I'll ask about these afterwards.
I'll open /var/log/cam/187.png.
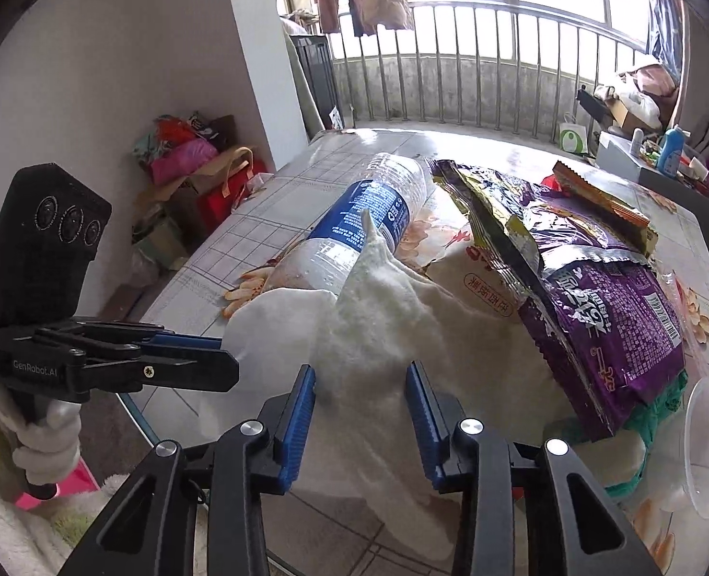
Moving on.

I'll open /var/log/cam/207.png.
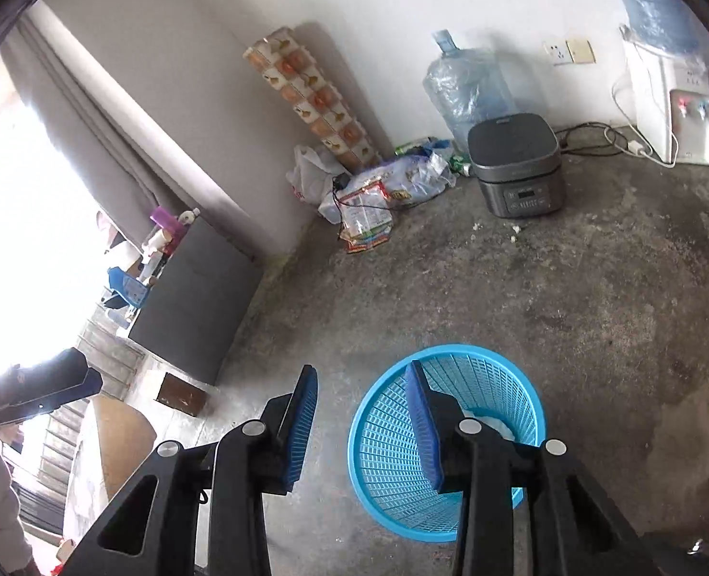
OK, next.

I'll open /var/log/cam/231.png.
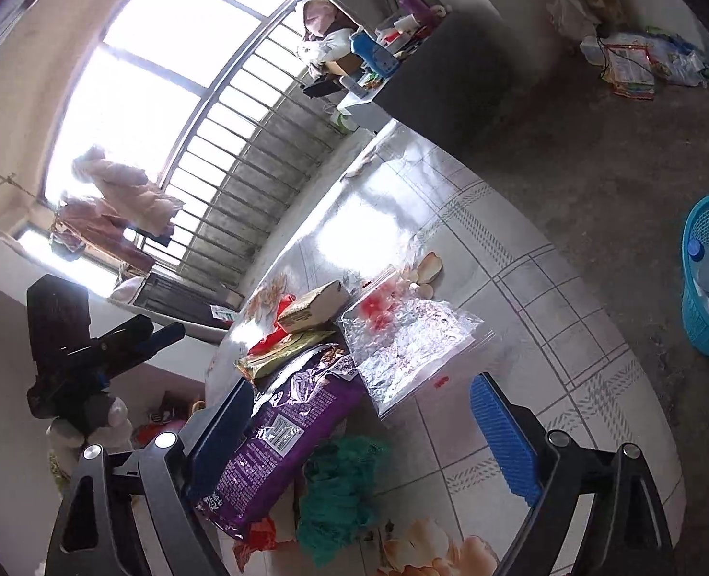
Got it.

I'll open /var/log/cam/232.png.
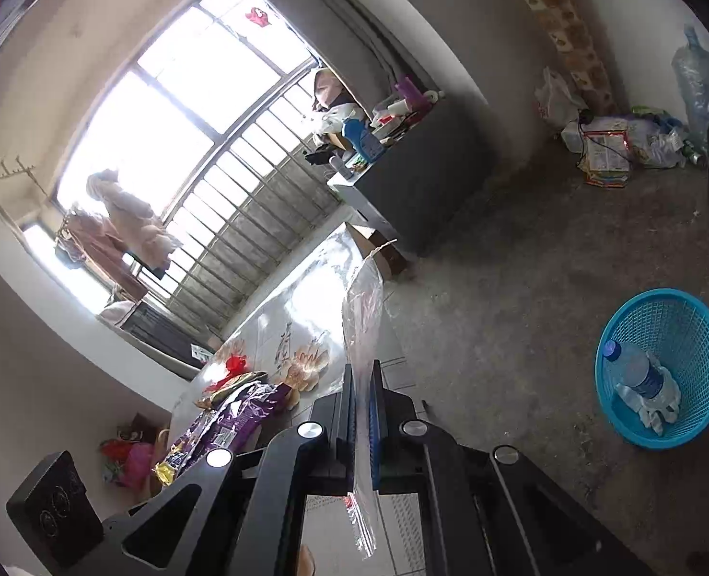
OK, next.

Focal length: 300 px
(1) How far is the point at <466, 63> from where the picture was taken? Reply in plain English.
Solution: The camera depth at the point at <466, 63> is 838 mm.
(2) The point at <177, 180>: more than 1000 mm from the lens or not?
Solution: yes
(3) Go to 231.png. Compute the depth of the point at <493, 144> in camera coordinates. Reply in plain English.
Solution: Seen from the camera, the point at <493, 144> lies at a depth of 903 mm.
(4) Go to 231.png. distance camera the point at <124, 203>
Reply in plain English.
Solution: From the lens, the point at <124, 203> is about 1397 mm away.
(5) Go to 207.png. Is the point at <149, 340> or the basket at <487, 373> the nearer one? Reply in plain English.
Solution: The point at <149, 340> and the basket at <487, 373> differ in depth, and the closer of them is the basket at <487, 373>.
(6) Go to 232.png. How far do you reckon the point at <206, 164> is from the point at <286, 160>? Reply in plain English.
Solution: distance from the point at <206, 164> to the point at <286, 160> is roughly 674 mm
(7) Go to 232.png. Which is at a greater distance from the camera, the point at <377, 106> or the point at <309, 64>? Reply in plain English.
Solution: Comparing how far the point at <377, 106> and the point at <309, 64> are from the camera, the farther is the point at <309, 64>.
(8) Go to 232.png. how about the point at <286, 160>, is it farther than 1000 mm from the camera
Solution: yes
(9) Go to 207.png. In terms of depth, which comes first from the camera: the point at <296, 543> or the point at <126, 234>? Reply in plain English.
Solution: Of the point at <296, 543> and the point at <126, 234>, the camera is closer to the point at <296, 543>.
